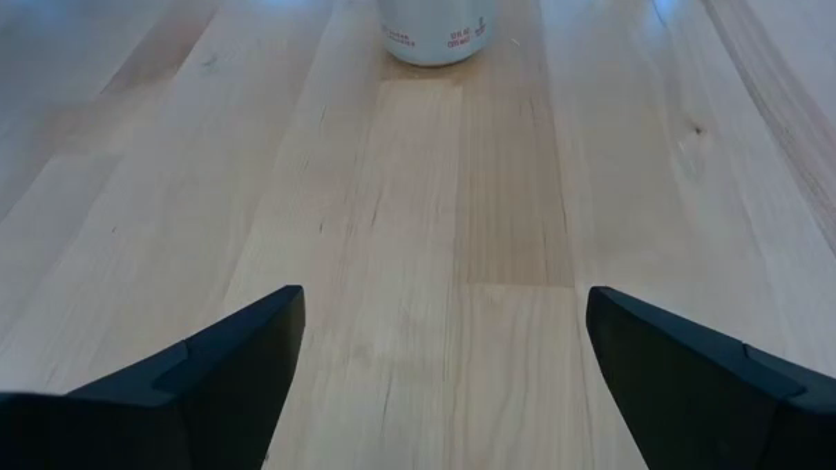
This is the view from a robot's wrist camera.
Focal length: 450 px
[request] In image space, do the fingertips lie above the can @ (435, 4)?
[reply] No.
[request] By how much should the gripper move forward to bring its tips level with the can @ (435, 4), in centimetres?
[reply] 16.2 cm.
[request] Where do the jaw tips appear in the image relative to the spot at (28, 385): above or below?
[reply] Above.
